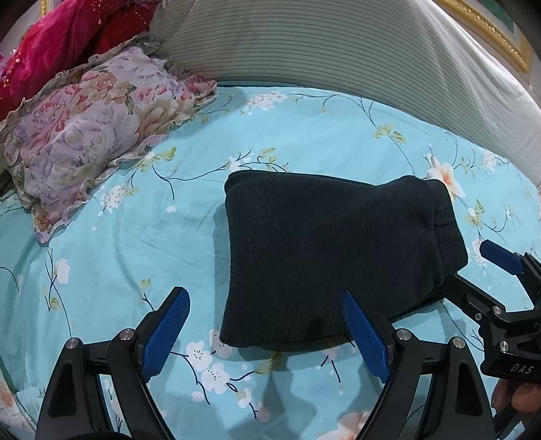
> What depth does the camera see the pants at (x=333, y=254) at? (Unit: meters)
Roughly 0.172m
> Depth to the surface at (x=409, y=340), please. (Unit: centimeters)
Roughly 6.1cm
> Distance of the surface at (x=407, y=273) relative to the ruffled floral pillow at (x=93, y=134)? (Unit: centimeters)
Roughly 47.0cm
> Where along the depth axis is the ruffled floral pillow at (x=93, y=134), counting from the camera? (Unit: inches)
Roughly 9.8in
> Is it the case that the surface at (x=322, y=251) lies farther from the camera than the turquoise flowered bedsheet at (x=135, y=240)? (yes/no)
No
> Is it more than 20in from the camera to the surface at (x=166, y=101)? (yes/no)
No
